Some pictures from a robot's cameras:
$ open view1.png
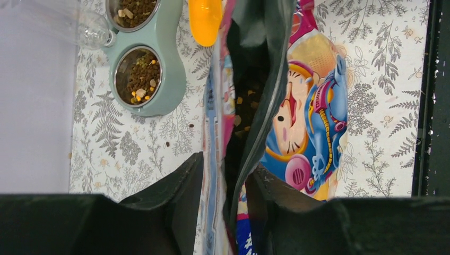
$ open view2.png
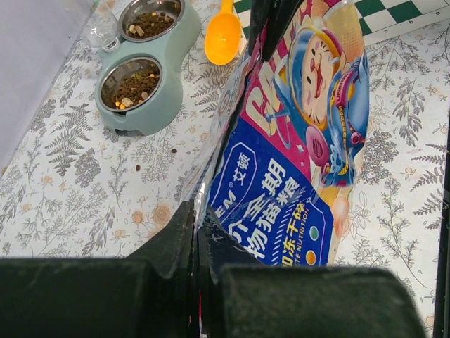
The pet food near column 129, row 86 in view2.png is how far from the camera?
Close to 52.5cm.
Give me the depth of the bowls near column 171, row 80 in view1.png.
About 42.8cm.
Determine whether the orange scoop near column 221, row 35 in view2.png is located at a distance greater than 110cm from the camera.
no
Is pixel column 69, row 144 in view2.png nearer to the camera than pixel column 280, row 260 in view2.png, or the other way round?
pixel column 280, row 260 in view2.png
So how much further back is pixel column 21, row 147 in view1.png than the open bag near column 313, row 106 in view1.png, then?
26.9cm more distance.
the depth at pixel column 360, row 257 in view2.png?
About 37.4cm.
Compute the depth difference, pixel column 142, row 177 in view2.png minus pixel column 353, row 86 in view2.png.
It's 19.4cm farther away.
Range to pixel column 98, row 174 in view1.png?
I'd estimate 53.8cm.
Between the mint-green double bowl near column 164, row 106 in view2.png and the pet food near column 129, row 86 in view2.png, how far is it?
It comes to 8.7cm.
